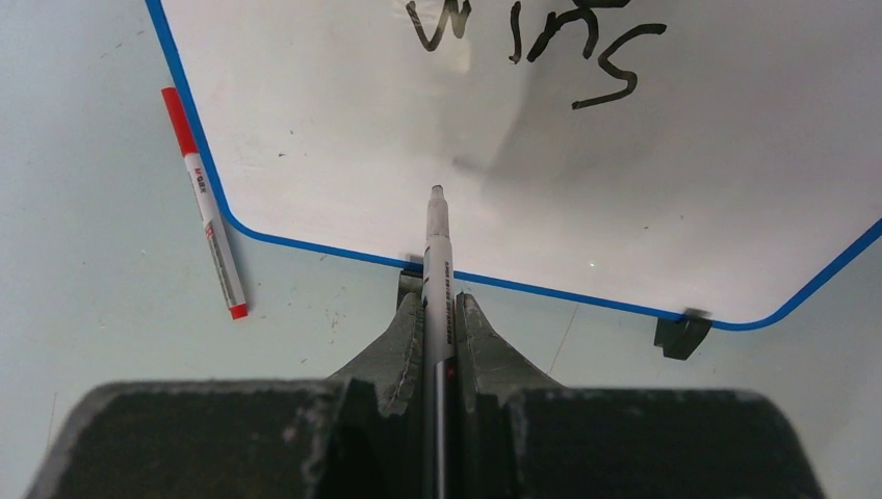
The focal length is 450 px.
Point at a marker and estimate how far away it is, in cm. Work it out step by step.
Location: (212, 224)
Edge pixels: (170, 87), (241, 317)
Span in the image = √((241 - 170)² + (317 - 87)²) = 241 px
Physical span ≈ 14.3 cm
Distance = focal length · physical span / span in the image = 450 · 14.3 / 241 = 26.7 cm
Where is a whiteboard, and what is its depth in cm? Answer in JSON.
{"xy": [666, 200], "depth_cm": 18.8}
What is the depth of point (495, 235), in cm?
22.0
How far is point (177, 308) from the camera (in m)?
0.268
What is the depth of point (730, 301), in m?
0.224
